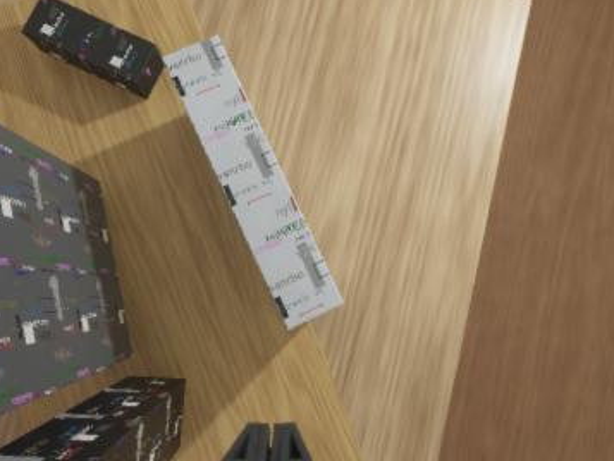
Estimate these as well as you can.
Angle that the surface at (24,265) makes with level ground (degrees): 90°
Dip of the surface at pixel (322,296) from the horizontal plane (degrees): 0°
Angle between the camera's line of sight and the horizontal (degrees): 83°
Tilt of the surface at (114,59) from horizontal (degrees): 0°
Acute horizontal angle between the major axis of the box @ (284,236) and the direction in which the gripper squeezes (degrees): 65°
